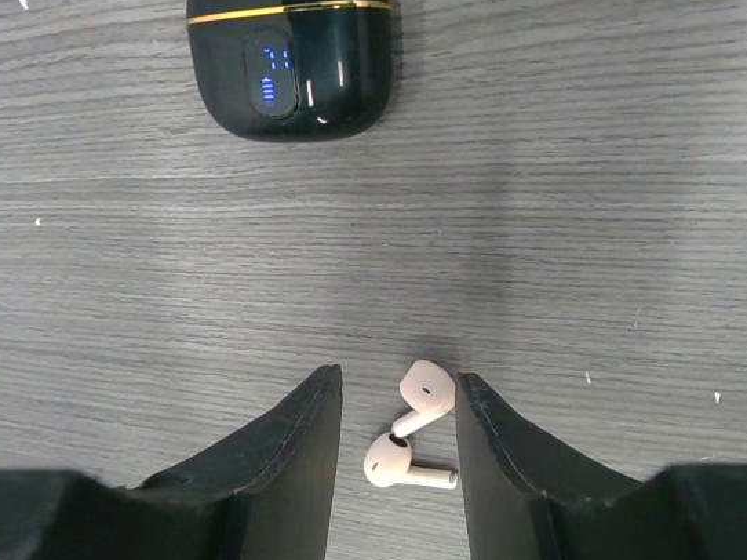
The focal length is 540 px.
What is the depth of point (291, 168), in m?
0.160
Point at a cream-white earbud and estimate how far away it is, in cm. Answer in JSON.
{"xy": [426, 385], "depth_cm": 16.5}
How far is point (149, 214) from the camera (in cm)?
18.2
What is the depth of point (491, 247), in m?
0.151
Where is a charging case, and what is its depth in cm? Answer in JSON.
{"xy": [291, 65], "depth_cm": 12.7}
